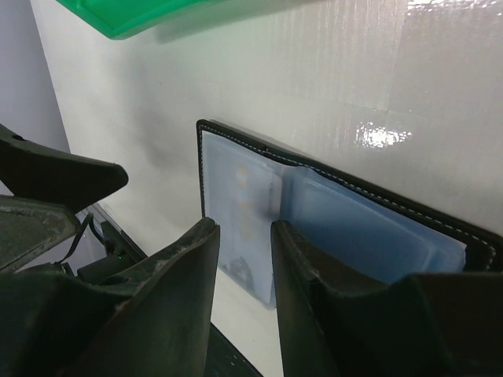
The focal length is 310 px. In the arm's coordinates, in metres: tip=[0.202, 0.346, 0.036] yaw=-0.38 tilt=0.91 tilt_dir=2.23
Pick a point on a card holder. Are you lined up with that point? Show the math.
Card holder: pixel (257, 184)
Spot straight below the gripper: (278, 212)
Gap right in the picture ≈ -0.012 m
Gap up in the picture ≈ 0.012 m
Picture right, in the arm's axes = (cos(yaw), sin(yaw)) = (cos(-0.38), sin(-0.38)) = (0.929, -0.371)
Picture up, in the arm's axes = (-sin(yaw), cos(yaw)) = (0.371, 0.929)
Move = gap right * picture right + gap up * picture up = -0.012 * (0.929, -0.371) + 0.012 * (0.371, 0.929) = (-0.007, 0.016) m
Goal = tip + move = (0.202, 0.346) + (-0.007, 0.016) = (0.195, 0.362) m
Distance to move = sqrt((-0.007)^2 + 0.016^2) = 0.017 m
Lined up (within 0.02 m)? 0.017 < 0.02, so yes
